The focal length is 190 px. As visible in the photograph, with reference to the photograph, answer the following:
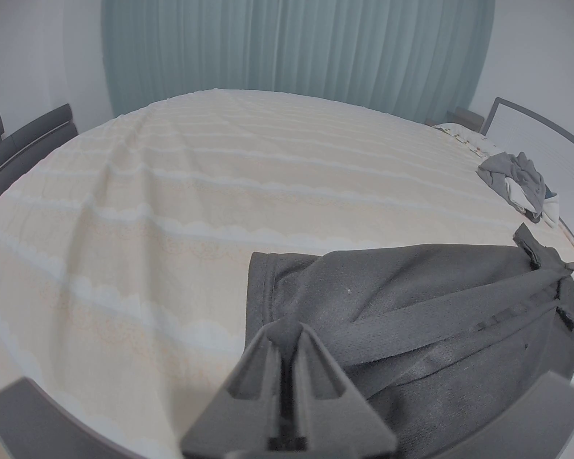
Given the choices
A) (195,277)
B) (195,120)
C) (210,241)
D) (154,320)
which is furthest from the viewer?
(195,120)

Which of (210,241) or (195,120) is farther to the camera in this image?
(195,120)

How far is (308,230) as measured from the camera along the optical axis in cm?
15.9

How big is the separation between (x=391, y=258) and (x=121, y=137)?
19.54 inches

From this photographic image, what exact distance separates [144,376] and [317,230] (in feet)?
0.512

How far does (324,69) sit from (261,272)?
1566 millimetres

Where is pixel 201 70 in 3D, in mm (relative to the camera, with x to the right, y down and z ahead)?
(-660, -1235, 1120)

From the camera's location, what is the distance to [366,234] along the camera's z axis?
0.163 m

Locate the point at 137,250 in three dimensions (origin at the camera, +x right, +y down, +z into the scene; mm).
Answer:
(-112, 16, 118)

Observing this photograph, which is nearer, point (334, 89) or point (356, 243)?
point (356, 243)

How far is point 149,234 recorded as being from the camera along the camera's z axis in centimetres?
12.8

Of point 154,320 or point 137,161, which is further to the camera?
point 137,161

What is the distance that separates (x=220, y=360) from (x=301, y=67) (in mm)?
1609

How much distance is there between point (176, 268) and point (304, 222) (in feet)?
0.356

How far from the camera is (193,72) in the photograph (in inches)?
44.18

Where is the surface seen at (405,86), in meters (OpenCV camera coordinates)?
(0.917, -1.102, 1.084)

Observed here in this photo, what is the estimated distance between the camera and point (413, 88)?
1080 mm

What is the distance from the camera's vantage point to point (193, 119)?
15.14 inches

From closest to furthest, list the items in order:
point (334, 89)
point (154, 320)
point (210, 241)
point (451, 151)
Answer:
point (154, 320), point (210, 241), point (451, 151), point (334, 89)

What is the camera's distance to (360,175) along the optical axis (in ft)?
0.805

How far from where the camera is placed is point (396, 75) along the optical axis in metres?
1.044

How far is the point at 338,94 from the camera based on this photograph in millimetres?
1210

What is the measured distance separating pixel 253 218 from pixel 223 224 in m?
0.025
